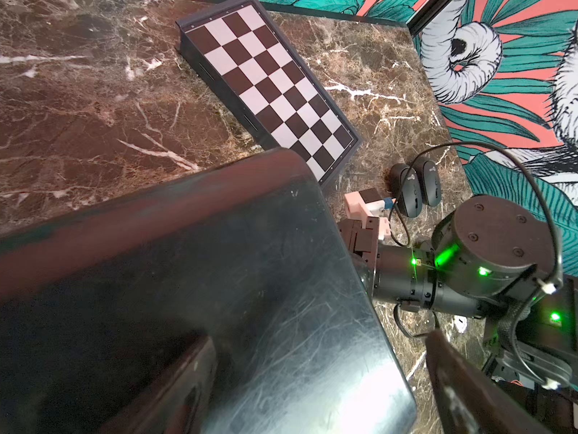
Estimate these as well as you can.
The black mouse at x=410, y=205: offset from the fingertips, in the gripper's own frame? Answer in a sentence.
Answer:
The TCP reaches the black mouse at x=410, y=205 after a tool-frame translation of 164 millimeters to the right, 100 millimeters down and 328 millimeters forward.
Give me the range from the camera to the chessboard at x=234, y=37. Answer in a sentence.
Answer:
The z-distance from the camera to the chessboard is 306 millimeters.
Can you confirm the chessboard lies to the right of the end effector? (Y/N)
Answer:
N
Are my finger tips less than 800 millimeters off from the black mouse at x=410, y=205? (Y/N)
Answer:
Y
